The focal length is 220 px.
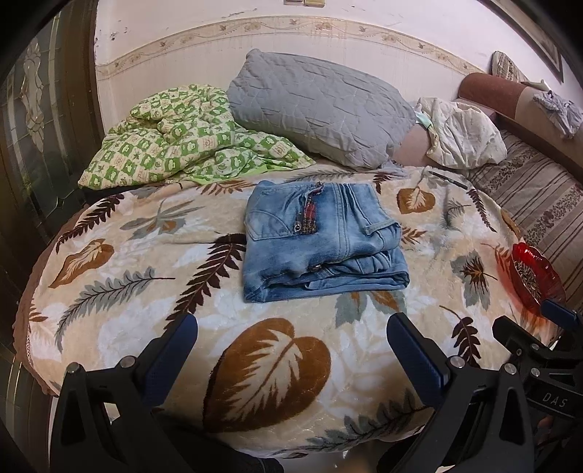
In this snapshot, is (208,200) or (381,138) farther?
(381,138)

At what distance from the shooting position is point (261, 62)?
55.2 centimetres

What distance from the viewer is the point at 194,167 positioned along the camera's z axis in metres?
0.49

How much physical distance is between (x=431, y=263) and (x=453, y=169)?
61.5cm

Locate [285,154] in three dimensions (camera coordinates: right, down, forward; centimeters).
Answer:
(-1.3, -25.4, 56.0)

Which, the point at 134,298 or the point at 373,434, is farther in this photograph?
the point at 134,298

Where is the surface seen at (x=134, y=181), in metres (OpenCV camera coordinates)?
(-0.399, -0.176, 0.451)

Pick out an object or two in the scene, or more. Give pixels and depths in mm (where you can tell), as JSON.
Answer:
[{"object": "leaf-print blanket", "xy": [120, 262], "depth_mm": 291}, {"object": "folded pants", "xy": [323, 241], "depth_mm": 259}, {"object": "red bowl", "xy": [536, 276]}]

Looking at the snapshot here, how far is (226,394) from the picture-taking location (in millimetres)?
180

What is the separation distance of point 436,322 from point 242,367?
23.9 cm

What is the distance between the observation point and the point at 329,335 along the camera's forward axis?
229mm

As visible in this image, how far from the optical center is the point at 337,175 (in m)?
0.54

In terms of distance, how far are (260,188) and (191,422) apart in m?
0.34

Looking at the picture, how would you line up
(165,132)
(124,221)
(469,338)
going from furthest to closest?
(165,132) > (124,221) > (469,338)

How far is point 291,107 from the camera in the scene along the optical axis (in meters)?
0.52

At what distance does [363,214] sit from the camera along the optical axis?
0.31 meters

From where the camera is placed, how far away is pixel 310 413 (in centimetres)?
17.2

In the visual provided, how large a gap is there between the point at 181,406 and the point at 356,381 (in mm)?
180
